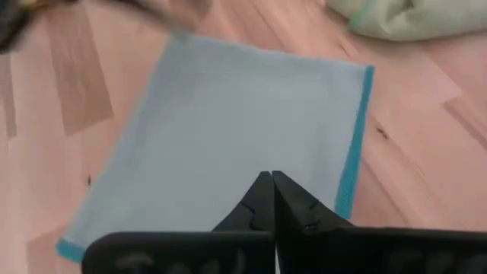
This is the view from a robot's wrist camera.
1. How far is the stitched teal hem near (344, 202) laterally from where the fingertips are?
Right by 5.8 cm
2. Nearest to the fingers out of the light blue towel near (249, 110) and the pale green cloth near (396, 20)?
The light blue towel
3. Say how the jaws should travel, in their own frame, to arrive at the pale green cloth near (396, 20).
Right by 10.9 cm, up by 7.5 cm and forward by 11.8 cm
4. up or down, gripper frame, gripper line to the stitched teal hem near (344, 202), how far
Down by 4.5 cm
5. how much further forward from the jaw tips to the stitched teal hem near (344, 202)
4.8 cm
